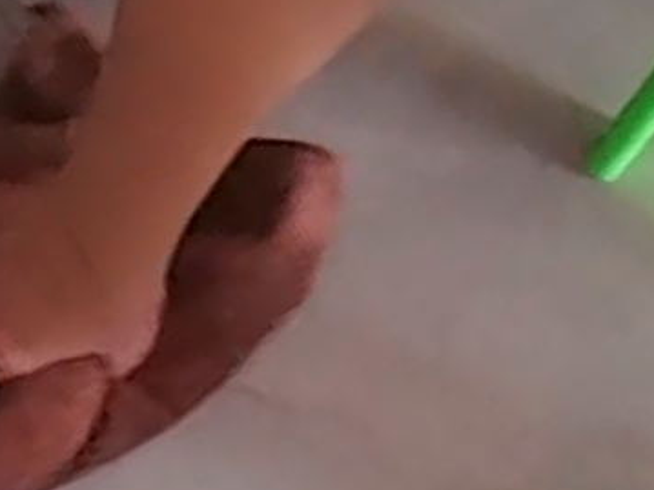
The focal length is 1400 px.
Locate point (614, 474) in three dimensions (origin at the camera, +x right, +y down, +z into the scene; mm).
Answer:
(128, 102, 621)

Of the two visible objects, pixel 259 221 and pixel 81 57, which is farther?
pixel 81 57

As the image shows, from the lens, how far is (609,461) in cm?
62.5

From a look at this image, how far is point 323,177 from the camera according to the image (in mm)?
646

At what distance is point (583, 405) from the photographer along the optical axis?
2.106ft

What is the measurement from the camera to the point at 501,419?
0.641 meters

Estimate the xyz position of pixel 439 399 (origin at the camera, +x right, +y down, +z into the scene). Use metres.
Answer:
(0.052, 0.072, 0.646)

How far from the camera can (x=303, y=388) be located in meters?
0.644

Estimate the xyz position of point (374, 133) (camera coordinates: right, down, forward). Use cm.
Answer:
(2.3, -5.3, 67.1)

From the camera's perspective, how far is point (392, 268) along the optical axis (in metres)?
0.667

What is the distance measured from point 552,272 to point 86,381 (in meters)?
0.229

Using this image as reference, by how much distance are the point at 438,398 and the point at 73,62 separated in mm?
241

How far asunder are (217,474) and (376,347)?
95mm

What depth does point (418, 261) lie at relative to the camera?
0.669 metres

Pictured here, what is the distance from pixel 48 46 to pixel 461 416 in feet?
0.874

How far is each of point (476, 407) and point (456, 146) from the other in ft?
0.417

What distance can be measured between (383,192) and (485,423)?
120 millimetres

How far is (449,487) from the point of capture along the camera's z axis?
2.050 ft

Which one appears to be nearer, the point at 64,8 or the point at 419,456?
the point at 419,456

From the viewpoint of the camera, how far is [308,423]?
638 mm
